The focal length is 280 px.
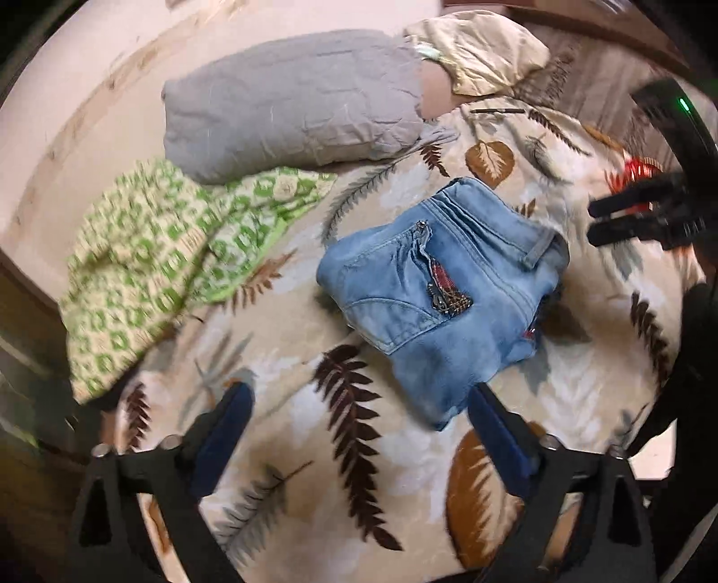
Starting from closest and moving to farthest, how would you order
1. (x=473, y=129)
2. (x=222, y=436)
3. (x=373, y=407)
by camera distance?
(x=222, y=436)
(x=373, y=407)
(x=473, y=129)

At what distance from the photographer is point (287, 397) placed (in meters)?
0.280

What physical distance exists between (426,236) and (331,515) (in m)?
0.282

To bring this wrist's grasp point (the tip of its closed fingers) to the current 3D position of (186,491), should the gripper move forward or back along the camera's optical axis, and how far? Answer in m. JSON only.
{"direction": "back", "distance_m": 0.083}

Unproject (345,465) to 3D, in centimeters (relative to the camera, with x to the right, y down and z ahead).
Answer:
(-1.1, 14.5, 22.4)

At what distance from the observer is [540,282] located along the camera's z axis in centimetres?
19.5

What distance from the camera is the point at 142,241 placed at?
36.5 cm

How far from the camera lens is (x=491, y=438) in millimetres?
83

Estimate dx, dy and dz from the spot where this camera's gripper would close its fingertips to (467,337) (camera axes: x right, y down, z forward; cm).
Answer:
(8.3, -1.3, 6.6)

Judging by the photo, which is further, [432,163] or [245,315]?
[432,163]

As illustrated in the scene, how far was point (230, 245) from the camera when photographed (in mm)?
404

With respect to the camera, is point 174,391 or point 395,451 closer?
point 395,451

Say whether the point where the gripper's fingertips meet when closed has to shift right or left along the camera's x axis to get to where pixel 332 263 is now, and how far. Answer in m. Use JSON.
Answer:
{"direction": "left", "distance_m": 0.026}

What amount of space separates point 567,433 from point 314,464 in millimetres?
240

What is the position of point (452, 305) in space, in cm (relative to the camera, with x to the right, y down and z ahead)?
(7.7, -0.2, 21.8)

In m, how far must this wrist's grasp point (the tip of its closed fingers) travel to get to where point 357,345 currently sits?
0.163

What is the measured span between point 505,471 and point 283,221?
475 mm

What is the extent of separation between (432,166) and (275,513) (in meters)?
0.554

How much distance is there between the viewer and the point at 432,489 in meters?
0.192

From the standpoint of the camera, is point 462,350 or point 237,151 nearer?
point 462,350

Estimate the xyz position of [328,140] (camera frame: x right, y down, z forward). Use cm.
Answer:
(-5.3, -30.2, 43.0)

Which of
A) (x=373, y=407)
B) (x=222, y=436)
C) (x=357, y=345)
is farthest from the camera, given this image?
(x=357, y=345)

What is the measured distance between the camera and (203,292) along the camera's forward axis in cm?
40.1

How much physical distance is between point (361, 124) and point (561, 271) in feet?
1.338

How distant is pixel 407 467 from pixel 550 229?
0.847 feet

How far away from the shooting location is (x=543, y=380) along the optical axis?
210mm

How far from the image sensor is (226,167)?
0.431 meters
